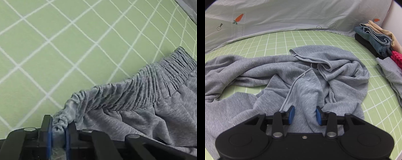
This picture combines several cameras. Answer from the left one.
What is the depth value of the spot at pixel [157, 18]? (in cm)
The spot at pixel [157, 18] sits about 37.3 centimetres away.
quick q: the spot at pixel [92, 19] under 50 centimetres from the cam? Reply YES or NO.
YES
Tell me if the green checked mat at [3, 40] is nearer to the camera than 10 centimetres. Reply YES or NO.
NO
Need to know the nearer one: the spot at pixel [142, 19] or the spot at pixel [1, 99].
The spot at pixel [1, 99] is closest.
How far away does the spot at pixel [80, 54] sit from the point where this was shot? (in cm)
Around 23.4 centimetres.
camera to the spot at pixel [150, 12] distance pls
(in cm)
Its depth is about 36.7 centimetres.
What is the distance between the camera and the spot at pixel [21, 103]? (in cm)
17.5 centimetres or so.
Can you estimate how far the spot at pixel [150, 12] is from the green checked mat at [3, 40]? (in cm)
approx 27.3 centimetres
